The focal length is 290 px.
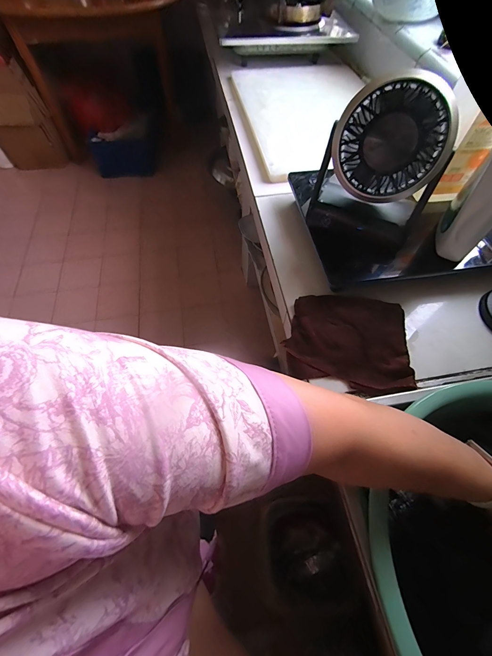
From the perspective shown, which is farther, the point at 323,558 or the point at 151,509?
the point at 323,558

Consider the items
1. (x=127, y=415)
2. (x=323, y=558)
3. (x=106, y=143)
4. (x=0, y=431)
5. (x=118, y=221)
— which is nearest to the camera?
(x=0, y=431)

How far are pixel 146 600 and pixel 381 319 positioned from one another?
1.374ft

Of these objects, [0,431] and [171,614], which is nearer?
[0,431]

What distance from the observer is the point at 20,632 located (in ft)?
0.472

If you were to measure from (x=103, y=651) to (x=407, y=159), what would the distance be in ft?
1.862

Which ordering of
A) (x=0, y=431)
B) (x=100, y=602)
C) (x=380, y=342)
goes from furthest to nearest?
1. (x=380, y=342)
2. (x=100, y=602)
3. (x=0, y=431)

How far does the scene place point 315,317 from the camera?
436mm

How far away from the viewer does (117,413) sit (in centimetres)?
13.0

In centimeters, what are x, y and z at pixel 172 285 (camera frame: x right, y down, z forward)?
(-40.4, -23.3, 158.6)

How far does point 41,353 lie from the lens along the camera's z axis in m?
0.125

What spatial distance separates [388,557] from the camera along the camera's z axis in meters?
0.302

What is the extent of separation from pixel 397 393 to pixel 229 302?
45.46 inches

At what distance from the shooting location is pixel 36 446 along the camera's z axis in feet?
0.357

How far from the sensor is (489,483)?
28.5 centimetres

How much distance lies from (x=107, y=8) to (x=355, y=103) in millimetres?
1880

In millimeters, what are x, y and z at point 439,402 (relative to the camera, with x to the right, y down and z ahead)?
(258, 99, 384)

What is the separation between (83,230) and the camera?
1.657 meters

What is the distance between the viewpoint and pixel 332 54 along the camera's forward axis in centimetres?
95.5

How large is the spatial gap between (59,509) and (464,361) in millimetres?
514

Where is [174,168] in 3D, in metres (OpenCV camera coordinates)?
(-0.464, -1.030, 1.857)

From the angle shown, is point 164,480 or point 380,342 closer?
point 164,480

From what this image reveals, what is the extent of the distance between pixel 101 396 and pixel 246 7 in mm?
1490
